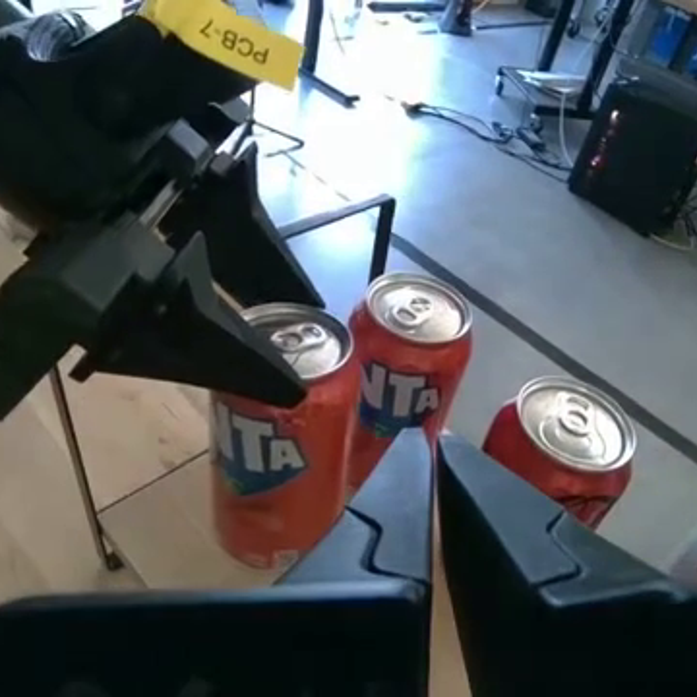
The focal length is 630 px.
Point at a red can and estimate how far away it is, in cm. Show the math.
Location: (562, 438)
Edge pixels: (514, 401), (628, 483)
Size in pixels = √((628 − 514)² + (483 − 401)²) = 140 px
Physical size ≈ 6.0 cm
Distance from the camera = focal length × physical size / size in pixels = 630 × 6.0 / 140 = 27.0 cm
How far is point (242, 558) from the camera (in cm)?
31.0
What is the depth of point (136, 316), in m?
0.191
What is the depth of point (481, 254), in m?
2.414
